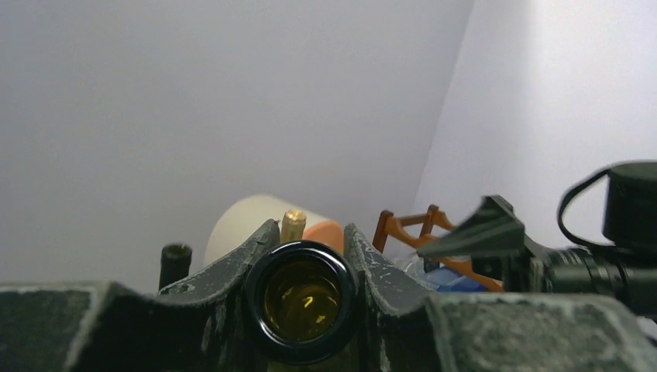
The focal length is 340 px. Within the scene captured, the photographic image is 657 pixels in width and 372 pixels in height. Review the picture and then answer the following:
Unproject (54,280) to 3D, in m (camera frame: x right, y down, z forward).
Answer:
(-0.490, 0.167, 0.593)

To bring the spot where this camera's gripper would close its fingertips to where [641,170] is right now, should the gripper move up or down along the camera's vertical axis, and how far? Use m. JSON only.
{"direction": "up", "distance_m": 0.031}

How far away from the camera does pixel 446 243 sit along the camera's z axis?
26.2 cm

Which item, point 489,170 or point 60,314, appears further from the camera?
point 489,170

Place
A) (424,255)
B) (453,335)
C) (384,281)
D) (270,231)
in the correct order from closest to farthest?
(453,335), (384,281), (270,231), (424,255)

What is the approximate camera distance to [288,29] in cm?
69.1

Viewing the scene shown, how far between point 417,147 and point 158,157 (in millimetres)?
722

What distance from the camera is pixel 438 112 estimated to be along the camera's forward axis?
102.6 cm

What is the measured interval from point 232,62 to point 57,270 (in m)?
0.496

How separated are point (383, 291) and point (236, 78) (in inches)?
26.25

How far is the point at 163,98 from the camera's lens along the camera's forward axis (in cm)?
60.5

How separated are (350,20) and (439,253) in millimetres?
669

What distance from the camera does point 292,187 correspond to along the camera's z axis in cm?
82.2

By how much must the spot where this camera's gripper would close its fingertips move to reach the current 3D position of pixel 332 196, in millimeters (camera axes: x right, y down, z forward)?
(20, 5, 754)

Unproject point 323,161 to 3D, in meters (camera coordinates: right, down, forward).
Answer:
(-0.010, -0.067, 0.849)

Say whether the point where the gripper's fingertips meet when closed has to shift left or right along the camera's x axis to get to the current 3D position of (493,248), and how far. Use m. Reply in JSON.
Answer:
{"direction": "right", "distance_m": 0.133}

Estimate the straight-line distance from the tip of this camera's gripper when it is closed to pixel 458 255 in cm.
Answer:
15.5

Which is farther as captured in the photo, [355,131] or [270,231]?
[355,131]

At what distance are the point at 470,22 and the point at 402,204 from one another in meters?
0.569

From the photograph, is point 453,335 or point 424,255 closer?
point 453,335

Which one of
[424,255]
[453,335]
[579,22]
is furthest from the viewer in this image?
[579,22]

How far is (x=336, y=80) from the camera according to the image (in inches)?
31.30

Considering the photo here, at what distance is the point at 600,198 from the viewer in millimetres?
703

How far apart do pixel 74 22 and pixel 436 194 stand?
0.936 metres

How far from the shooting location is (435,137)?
3.408 feet

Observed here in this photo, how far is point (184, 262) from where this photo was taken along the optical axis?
0.334 metres

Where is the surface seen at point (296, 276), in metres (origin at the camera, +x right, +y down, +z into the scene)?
(-0.009, 0.027, 0.101)
